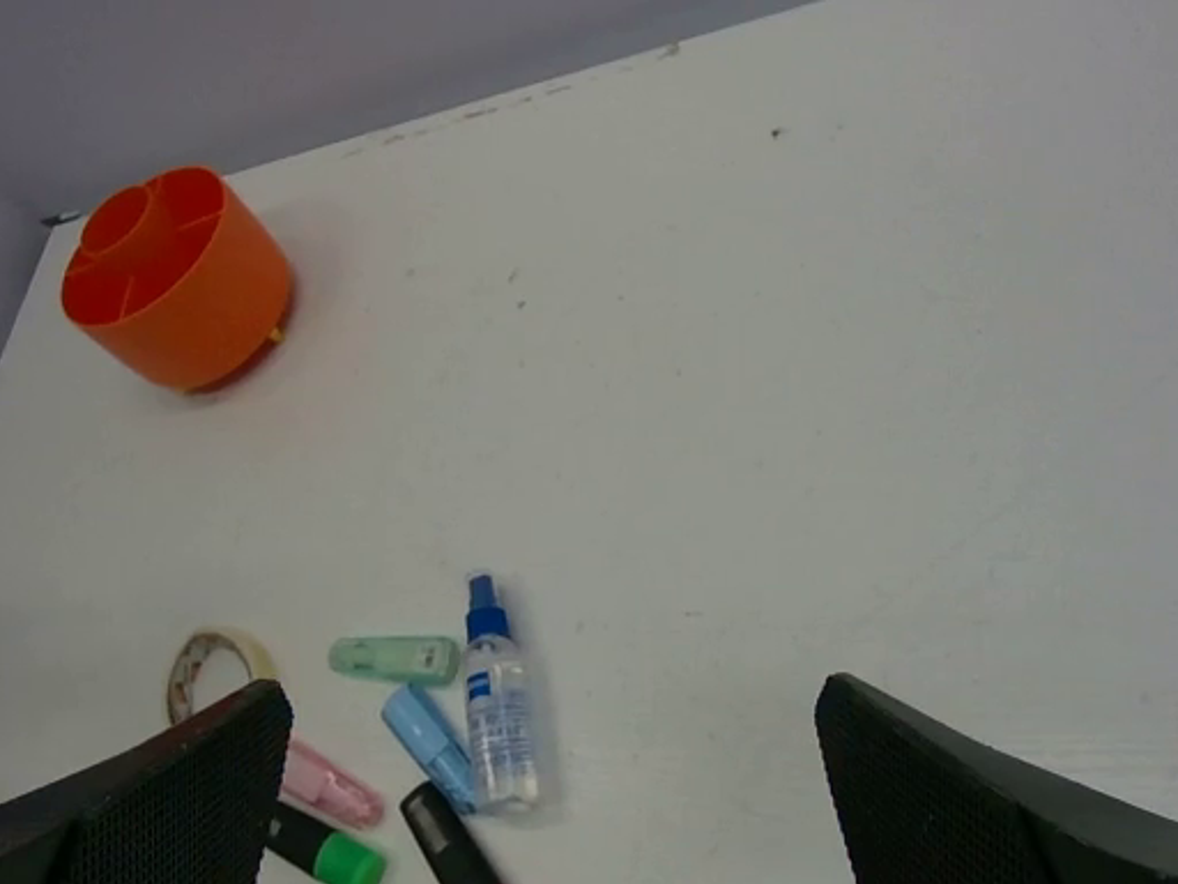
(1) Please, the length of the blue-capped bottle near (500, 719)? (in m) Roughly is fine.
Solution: 0.13
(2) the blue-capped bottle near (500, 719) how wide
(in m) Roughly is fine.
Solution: 0.03
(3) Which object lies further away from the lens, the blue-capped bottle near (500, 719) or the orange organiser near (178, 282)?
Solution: orange organiser
